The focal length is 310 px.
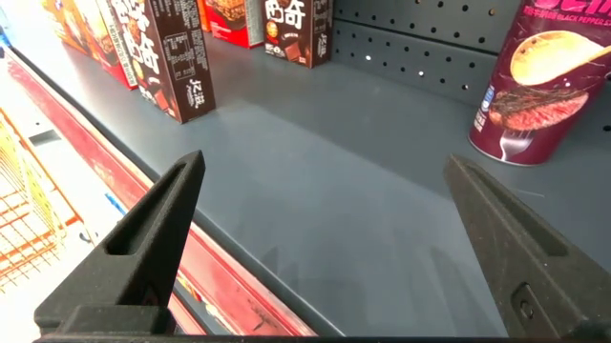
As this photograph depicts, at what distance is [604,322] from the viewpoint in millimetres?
61

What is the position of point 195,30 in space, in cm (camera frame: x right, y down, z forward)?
(-10.5, -13.6, 30.1)

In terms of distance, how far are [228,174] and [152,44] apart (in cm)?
14.8

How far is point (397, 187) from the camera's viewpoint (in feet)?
0.893

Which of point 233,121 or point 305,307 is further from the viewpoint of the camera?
point 233,121

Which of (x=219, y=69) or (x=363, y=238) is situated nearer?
(x=363, y=238)

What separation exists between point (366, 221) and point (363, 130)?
4.93 inches

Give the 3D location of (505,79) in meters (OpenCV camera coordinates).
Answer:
(0.173, -0.078, 0.264)

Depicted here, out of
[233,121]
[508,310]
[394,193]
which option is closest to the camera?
[508,310]

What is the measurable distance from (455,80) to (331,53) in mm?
187

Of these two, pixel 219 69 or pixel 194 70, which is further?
pixel 219 69

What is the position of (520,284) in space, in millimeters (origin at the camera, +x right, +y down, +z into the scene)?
(56, 29, 79)

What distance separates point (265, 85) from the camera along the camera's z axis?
414mm

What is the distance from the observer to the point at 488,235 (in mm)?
94

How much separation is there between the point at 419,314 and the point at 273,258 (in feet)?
0.334

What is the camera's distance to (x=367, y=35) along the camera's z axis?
42.7 centimetres

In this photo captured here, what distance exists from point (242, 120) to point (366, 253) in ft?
0.675

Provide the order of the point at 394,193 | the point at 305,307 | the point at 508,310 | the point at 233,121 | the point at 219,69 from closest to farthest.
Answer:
the point at 508,310 < the point at 305,307 < the point at 394,193 < the point at 233,121 < the point at 219,69

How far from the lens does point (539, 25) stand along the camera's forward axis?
22.8 cm

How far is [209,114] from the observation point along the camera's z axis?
1.180 feet

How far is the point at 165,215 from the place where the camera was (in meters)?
0.089

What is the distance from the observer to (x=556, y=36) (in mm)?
224

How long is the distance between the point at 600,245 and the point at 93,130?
0.484 metres
